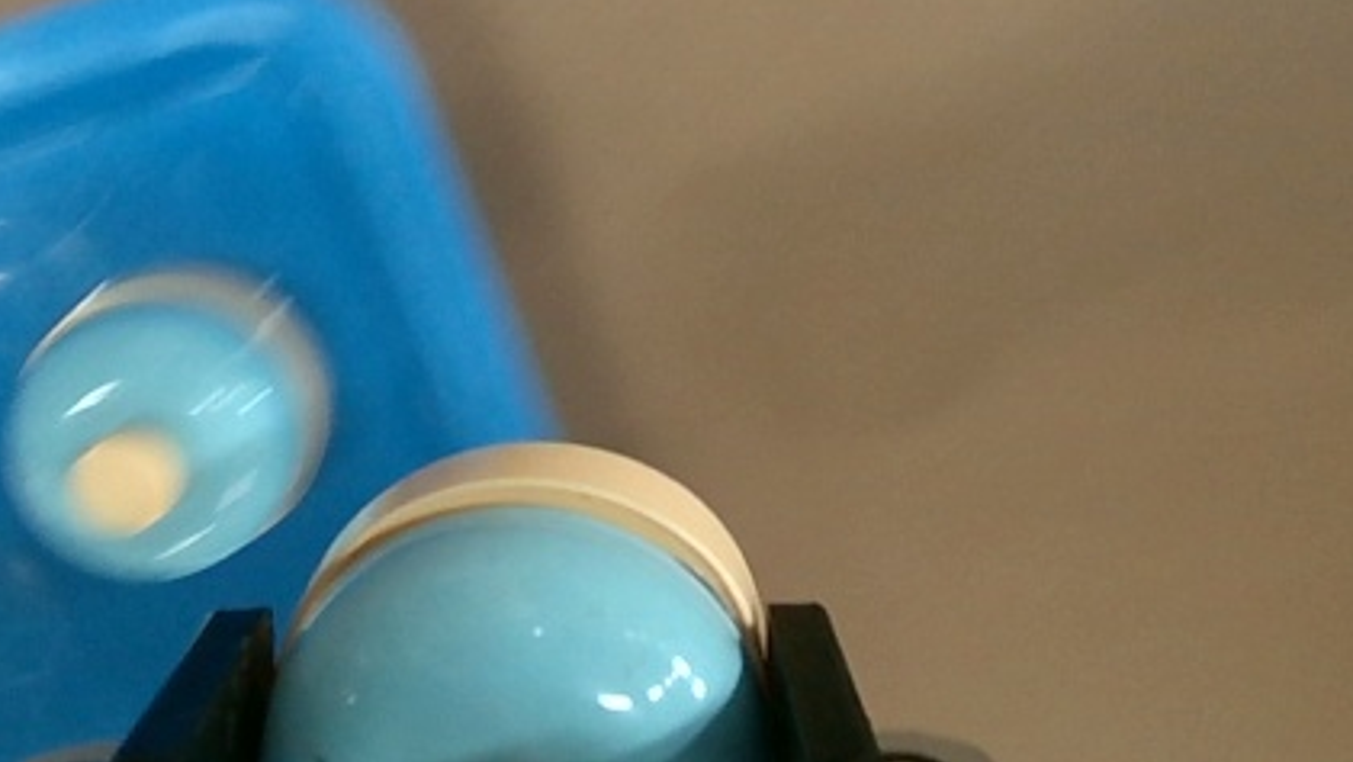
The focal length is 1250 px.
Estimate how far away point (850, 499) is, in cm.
29.5
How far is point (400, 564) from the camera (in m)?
0.14
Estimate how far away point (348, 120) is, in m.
0.24
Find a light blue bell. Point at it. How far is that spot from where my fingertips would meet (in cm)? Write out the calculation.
Where the fingertips would meet: at (517, 657), depth ~ 16.4 cm
Light blue bell: at (515, 699), depth ~ 12.5 cm
Ahead = object depth - fingertip depth = 12.5 - 16.4 = -3.9 cm
Right of the fingertips ~ 0.2 cm
Down from the fingertips ~ -1.0 cm
Straight-line distance = sqrt(ahead**2 + right**2 + down**2) = sqrt((-3.9)**2 + 0.2**2 + (-1.0)**2) = 4.0 cm
